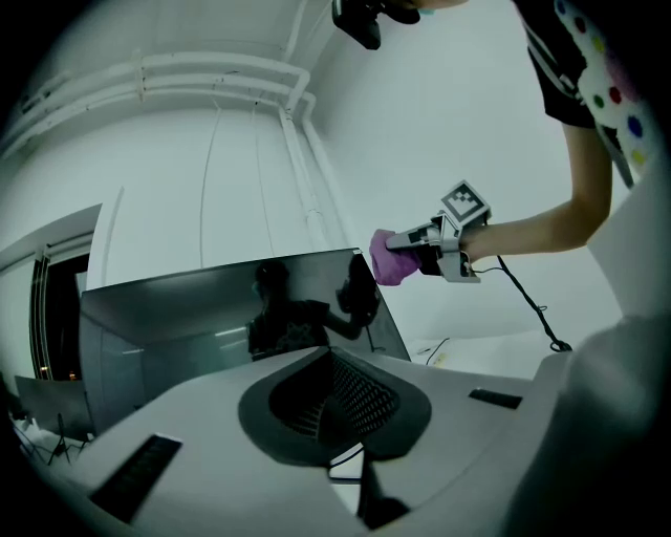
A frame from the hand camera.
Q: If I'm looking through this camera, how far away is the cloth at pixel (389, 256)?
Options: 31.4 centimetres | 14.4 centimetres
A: 31.4 centimetres
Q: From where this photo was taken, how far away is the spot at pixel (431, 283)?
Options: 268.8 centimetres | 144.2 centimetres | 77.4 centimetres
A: 77.4 centimetres
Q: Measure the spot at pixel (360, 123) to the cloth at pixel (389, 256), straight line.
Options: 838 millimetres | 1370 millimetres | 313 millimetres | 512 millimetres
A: 1370 millimetres
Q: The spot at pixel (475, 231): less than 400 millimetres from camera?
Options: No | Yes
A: Yes
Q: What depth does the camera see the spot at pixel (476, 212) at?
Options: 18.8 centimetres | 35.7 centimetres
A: 18.8 centimetres
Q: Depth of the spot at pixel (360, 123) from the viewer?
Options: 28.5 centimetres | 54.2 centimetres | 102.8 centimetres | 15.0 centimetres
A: 102.8 centimetres
